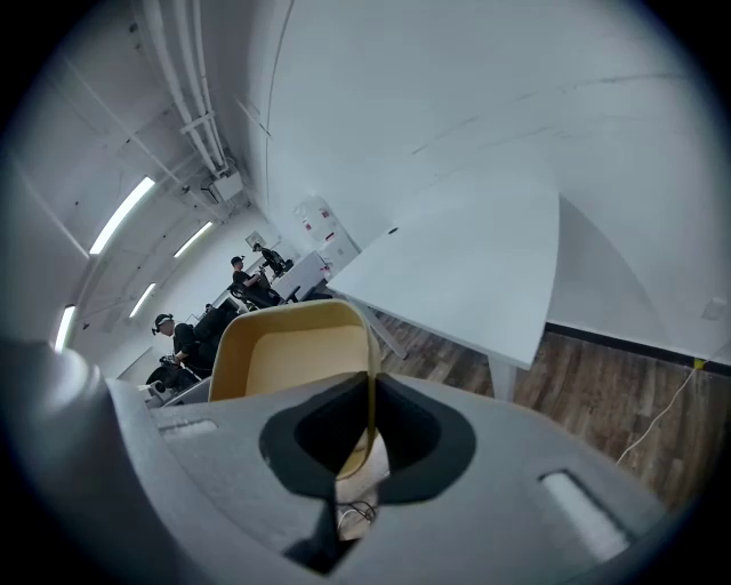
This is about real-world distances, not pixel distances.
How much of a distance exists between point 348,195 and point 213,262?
17.182ft

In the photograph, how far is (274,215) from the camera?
3616 millimetres

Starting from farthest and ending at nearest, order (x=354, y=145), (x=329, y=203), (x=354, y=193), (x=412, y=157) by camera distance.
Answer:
1. (x=329, y=203)
2. (x=354, y=193)
3. (x=354, y=145)
4. (x=412, y=157)

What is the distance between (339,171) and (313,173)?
0.417 m

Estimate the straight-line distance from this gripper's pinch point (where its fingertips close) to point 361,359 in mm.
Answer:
35

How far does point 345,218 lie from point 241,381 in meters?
1.618

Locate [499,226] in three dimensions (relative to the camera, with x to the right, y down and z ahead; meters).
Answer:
(0.395, -0.188, 0.423)

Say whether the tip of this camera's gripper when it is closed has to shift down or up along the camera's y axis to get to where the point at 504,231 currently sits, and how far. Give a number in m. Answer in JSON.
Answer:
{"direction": "up", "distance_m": 0.218}

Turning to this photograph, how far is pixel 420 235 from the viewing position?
2.340 feet

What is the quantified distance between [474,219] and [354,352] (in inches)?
25.40

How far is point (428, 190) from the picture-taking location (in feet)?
2.516

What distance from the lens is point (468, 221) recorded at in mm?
559

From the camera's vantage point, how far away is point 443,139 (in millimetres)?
529

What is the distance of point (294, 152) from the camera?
1300 mm

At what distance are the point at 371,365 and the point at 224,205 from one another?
570.7cm

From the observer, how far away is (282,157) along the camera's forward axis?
4.891ft

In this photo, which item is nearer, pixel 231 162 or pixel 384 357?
pixel 384 357

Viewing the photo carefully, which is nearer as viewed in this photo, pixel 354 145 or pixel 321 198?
pixel 354 145

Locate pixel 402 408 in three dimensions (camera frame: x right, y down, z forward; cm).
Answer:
(1.7, 5.8, 7.4)

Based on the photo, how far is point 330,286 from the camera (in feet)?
2.995

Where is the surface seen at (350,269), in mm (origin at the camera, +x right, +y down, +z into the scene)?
(-92, -115, 937)

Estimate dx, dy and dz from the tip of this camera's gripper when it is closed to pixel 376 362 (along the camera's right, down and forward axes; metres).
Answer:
(0.013, -0.006, 0.000)

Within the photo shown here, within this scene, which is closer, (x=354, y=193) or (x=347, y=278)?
(x=347, y=278)

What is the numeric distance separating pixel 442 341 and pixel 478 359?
0.283 m

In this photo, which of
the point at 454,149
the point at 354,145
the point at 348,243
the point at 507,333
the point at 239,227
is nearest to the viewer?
the point at 507,333

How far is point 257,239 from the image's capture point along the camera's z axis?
4.684 meters

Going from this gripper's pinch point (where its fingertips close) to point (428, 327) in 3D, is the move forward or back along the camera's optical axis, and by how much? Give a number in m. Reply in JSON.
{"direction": "forward", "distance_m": 0.234}
